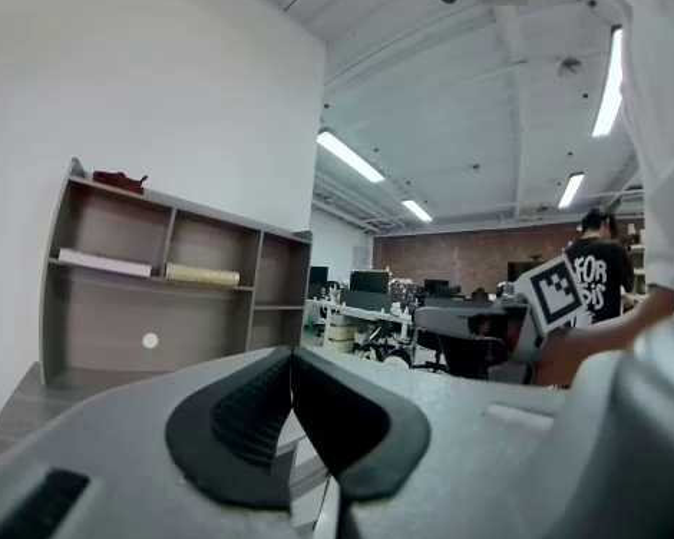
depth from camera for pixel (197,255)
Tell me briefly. It's about 0.66 meters away.
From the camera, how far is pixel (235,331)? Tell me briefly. That's 0.75 meters.
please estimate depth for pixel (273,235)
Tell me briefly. I'd say 0.81 meters.
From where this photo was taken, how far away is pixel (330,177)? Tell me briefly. Close to 3.51 meters.
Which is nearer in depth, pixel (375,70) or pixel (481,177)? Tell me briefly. Pixel (375,70), I think.
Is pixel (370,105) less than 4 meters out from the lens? yes
